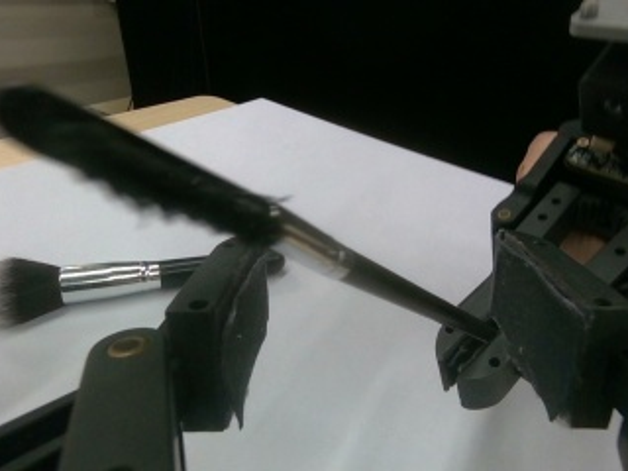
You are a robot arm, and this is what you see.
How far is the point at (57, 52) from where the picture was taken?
About 144.5 centimetres.
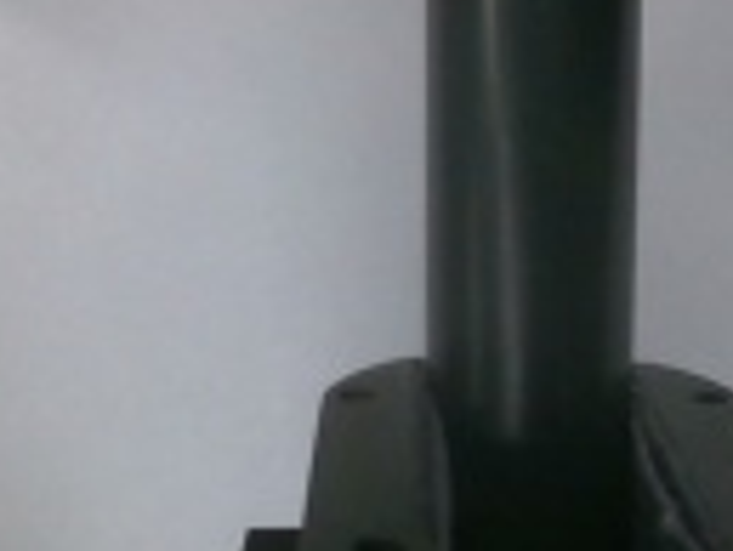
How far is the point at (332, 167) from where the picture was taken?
About 16.9 centimetres.
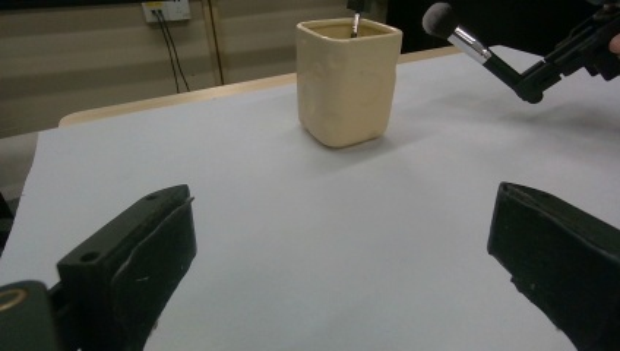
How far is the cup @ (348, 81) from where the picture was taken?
About 28.0 centimetres.
